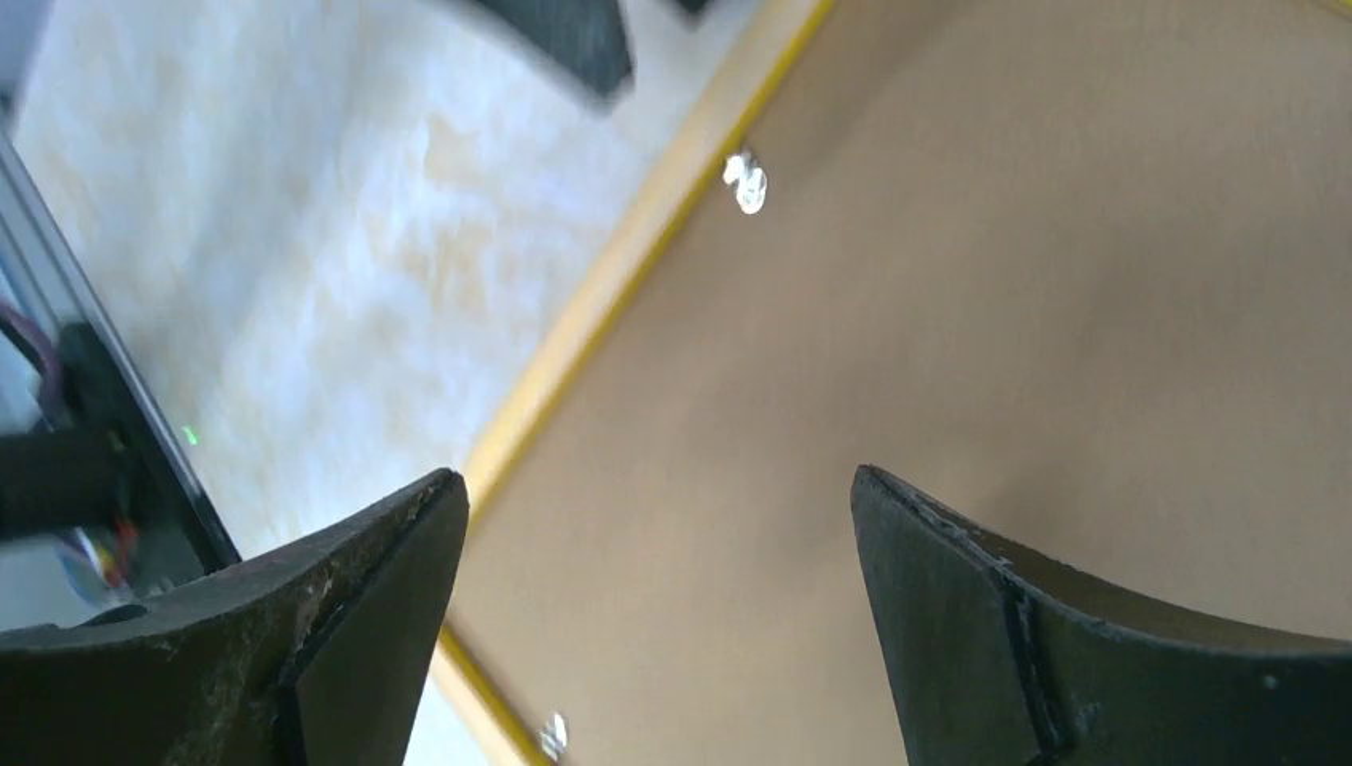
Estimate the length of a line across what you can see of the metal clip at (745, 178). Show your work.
True size ≈ 1.8 cm
Opposite edges: (732, 157), (763, 207)
Size in the image = √((763 − 732)² + (207 − 157)²) = 59 px
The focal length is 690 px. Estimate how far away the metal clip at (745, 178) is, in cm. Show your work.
Distance = focal length × true size / size in the image = 690 × 1.8 / 59 = 21.1 cm
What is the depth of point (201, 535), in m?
0.369
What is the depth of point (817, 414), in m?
0.201
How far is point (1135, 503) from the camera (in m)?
0.168
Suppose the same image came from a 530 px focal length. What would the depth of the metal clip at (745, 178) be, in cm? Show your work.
Distance = focal length × true size / size in the image = 530 × 1.8 / 59 = 16.2 cm
